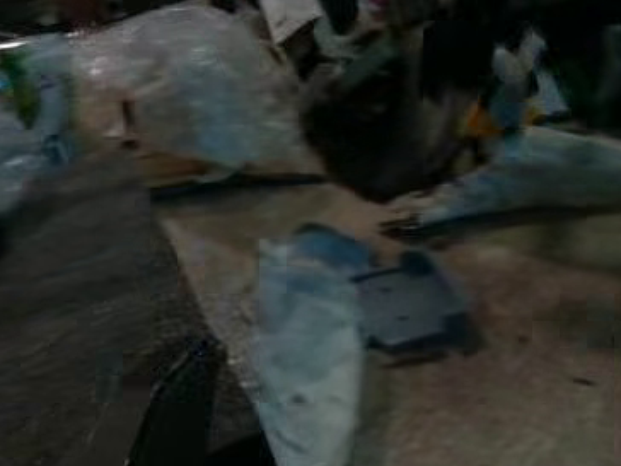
Range to the spot at (331, 349)?
Options: 21.9 cm | 46.0 cm
21.9 cm
Find the distance between the spot at (53, 221) and the spot at (331, 349).
Options: 21.8 cm | 10.1 cm
10.1 cm
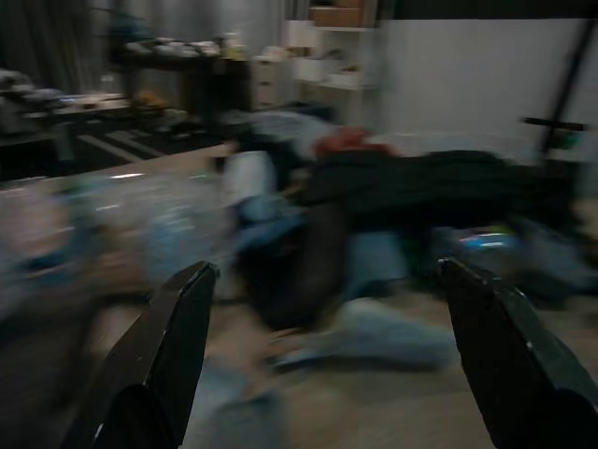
Range to the spot at (124, 358)?
Options: 13.5 cm | 9.4 cm | 6.6 cm | 19.3 cm
6.6 cm
Find the distance between the spot at (124, 358) and the spot at (315, 425).
Options: 26.3 cm | 11.5 cm | 17.4 cm
17.4 cm
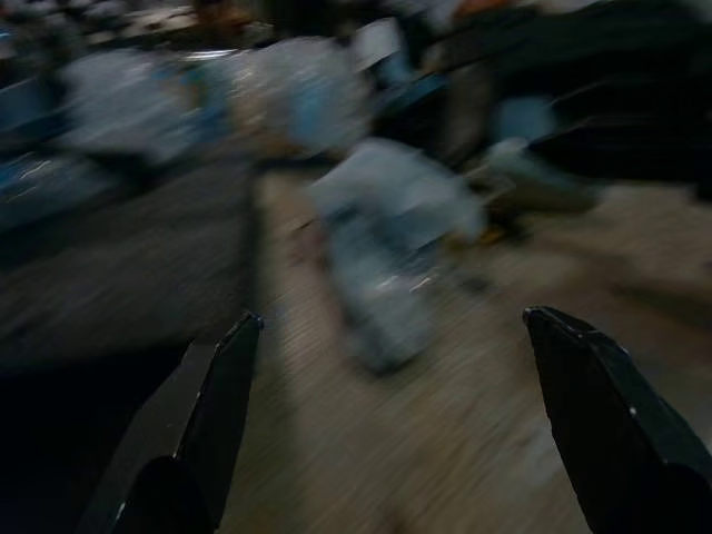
Range to the spot at (328, 471)?
Options: 14.8 cm | 6.9 cm
14.8 cm
Find the distance between the spot at (352, 312) and the spot at (416, 85).
Options: 36.8 cm | 22.2 cm
22.2 cm
